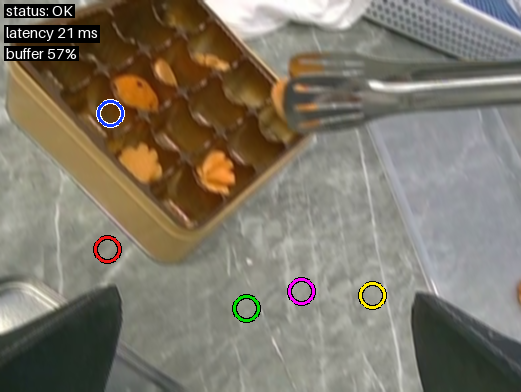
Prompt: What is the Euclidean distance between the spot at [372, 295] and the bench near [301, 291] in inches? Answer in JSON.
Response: {"answer_in": 3.0}

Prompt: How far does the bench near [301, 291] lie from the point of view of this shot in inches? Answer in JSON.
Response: {"answer_in": 17.4}

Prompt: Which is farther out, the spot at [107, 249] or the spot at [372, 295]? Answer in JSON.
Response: {"answer": "spot at [372, 295]"}

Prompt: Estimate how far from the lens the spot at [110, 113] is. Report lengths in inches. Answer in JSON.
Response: {"answer_in": 15.8}

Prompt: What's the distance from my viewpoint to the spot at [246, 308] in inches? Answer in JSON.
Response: {"answer_in": 16.1}

